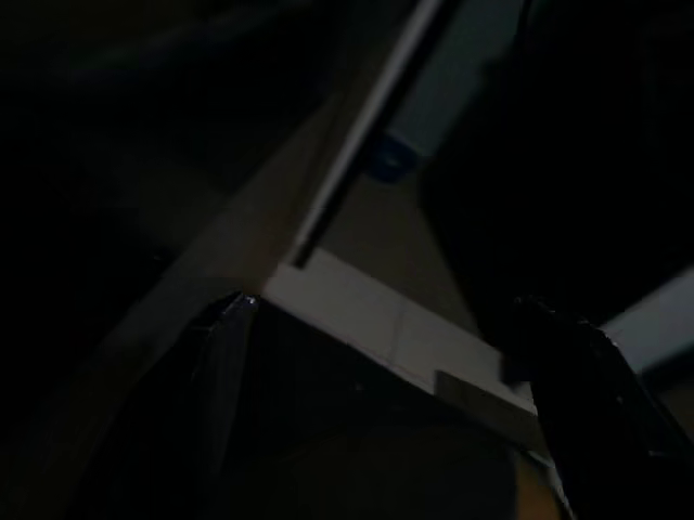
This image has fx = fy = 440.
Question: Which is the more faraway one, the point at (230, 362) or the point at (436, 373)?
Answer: The point at (436, 373) is further.

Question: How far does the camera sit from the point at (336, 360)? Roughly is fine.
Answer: The camera is 91 cm from the point at (336, 360).

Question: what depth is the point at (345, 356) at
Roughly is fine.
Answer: About 92 cm from the camera.

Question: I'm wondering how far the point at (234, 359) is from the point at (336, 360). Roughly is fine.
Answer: roughly 83 cm

